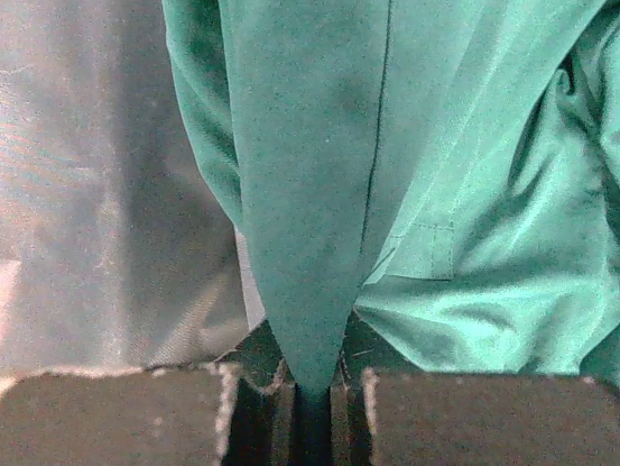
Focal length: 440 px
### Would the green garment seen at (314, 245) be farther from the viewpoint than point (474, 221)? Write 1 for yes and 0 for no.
0

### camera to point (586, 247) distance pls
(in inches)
7.8

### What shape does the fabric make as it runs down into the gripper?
It narrows to a point, a bit like a long funnel or an upside-down triangle.

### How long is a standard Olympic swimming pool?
An Olympic swimming pool is 50 metres long.

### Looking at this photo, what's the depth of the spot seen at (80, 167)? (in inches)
7.4

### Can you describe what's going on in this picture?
A gripper with two dark, worn-looking jaws is holding a piece of green cloth, which is pulled tight in the middle and wrinkled on the right. To the left is a greyish, slightly shiny surface.

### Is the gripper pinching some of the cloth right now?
Yes, the cloth is gathered between its two jaws.

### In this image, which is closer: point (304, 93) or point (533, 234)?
point (304, 93)

